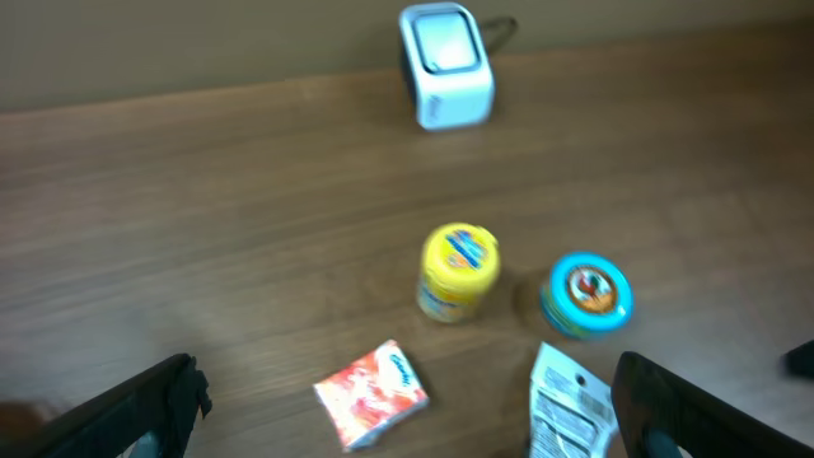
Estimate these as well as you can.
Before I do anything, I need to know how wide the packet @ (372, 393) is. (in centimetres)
Around 7.0 centimetres across.
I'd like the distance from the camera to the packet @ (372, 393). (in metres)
Roughly 0.309 metres from the viewpoint.
